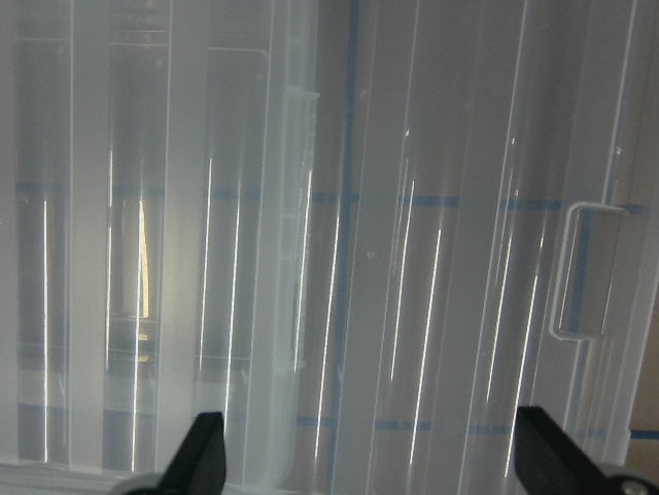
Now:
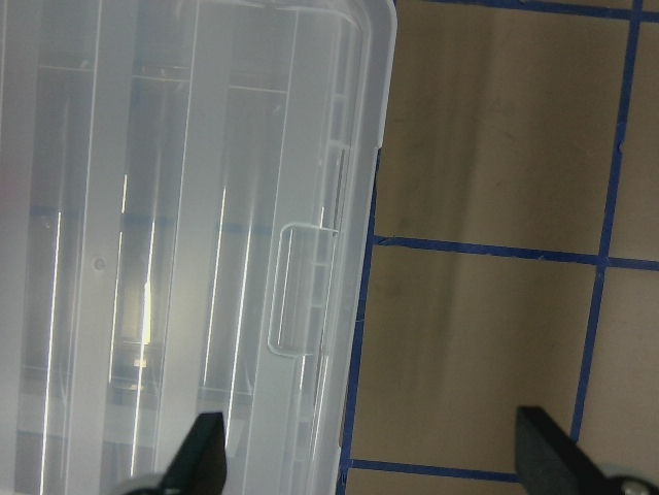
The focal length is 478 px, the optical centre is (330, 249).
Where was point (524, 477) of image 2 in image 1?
on the gripper
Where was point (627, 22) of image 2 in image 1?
out of view
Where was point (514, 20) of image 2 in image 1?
out of view
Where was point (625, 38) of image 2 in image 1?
out of view
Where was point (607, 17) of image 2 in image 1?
out of view
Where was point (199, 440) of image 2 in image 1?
on the gripper
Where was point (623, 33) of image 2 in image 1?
out of view
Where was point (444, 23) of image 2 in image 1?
out of view
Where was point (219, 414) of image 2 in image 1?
on the gripper
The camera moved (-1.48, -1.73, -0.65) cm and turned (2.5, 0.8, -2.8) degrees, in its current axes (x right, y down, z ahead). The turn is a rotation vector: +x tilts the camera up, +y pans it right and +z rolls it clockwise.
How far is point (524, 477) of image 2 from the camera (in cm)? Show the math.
Same point in image 1: it moves with the camera, so can't triangulate
Depth ≈ 13.9 cm
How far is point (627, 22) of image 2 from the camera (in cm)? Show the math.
Same point in image 1: out of view, so can't triangulate
Depth ≈ 44.9 cm
